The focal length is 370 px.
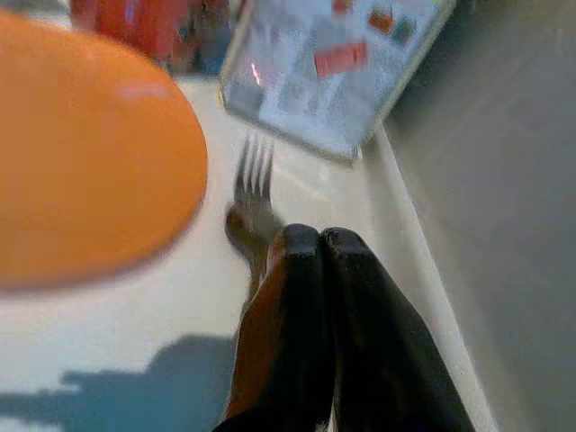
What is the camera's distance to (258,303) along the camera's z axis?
71 mm

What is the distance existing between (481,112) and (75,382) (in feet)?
0.87

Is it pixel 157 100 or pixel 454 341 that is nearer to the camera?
pixel 454 341

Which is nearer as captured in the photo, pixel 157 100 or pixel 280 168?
pixel 157 100

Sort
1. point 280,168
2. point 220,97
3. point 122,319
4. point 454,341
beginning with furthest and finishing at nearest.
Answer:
1. point 220,97
2. point 280,168
3. point 454,341
4. point 122,319

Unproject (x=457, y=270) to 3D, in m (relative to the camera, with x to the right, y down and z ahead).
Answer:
(0.093, 0.032, 0.199)

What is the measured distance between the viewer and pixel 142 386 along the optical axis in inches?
4.81

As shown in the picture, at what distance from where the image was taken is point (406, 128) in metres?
0.34

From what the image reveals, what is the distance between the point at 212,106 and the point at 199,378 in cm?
25.4

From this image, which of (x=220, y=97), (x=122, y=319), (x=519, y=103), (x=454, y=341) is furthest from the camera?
(x=220, y=97)

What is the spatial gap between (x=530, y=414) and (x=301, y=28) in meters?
0.28

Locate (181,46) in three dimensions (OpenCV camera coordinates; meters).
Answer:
(-0.094, -0.147, 0.319)

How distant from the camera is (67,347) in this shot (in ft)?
0.40

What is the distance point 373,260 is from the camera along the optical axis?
3.07 inches

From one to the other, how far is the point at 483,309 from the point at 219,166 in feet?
0.59

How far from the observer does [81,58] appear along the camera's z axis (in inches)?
9.92

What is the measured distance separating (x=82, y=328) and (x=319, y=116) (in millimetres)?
261

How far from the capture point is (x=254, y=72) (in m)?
0.32

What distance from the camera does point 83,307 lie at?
13.3 centimetres

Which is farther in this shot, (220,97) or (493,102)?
(220,97)

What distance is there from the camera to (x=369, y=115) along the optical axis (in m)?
0.33

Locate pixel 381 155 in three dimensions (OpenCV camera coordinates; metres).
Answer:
(0.092, -0.056, 0.356)

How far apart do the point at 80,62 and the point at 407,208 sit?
255 mm
